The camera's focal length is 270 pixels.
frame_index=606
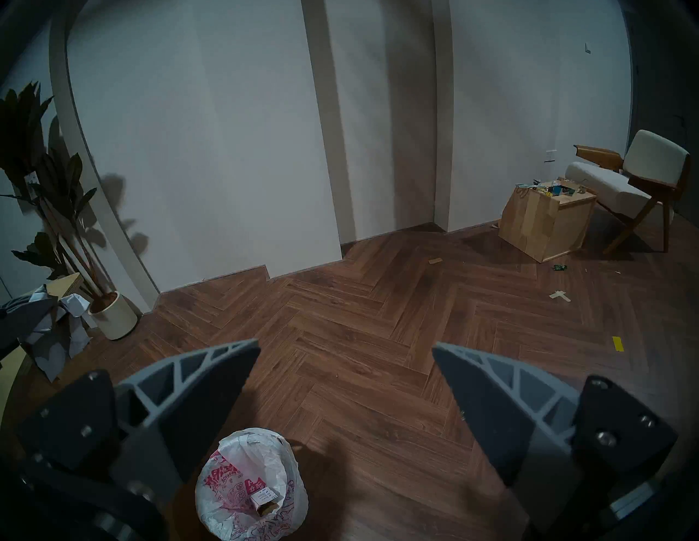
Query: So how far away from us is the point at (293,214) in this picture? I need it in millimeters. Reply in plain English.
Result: The range from the camera to the point at (293,214) is 1526 mm.
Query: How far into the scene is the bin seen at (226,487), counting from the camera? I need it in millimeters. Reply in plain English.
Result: The camera sees the bin seen at (226,487) at a depth of 599 mm.
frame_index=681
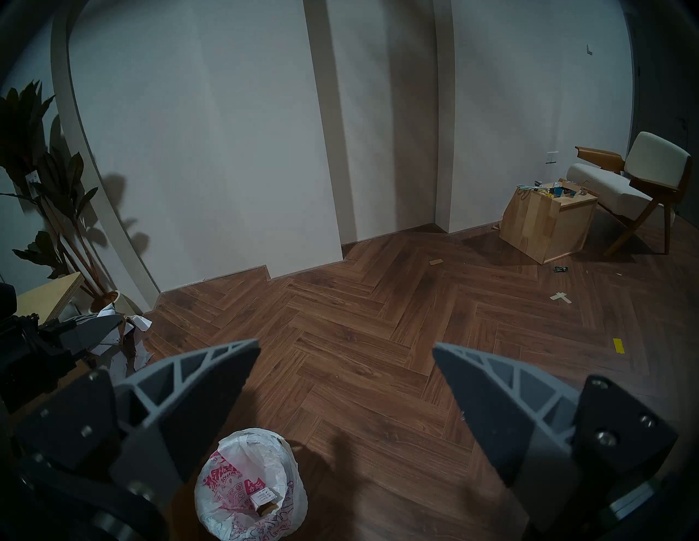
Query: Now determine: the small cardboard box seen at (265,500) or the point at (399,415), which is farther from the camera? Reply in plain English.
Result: For the small cardboard box seen at (265,500) versus the point at (399,415), the deeper object is the point at (399,415).
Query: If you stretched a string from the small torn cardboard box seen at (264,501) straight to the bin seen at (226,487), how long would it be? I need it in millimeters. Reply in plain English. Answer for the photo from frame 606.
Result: A straight line from the small torn cardboard box seen at (264,501) to the bin seen at (226,487) would be 119 mm long.
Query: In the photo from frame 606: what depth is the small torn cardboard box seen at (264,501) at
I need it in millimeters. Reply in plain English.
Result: Measured from the camera, the small torn cardboard box seen at (264,501) is 639 mm away.
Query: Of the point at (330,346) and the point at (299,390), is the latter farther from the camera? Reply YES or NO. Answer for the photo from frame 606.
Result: NO
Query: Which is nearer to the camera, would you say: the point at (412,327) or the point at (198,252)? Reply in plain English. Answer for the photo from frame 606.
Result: Checking the point at (412,327) against the point at (198,252), the one with less depth is the point at (412,327).
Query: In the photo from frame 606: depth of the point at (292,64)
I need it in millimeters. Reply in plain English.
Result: The picture puts the point at (292,64) at a depth of 1135 mm.
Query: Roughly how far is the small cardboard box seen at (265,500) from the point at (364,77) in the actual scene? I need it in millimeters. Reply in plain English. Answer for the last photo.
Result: Measured point to point, the small cardboard box seen at (265,500) and the point at (364,77) are 1930 mm apart.
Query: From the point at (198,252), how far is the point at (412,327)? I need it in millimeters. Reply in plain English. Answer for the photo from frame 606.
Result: The actual distance between the point at (198,252) and the point at (412,327) is close to 1408 mm.
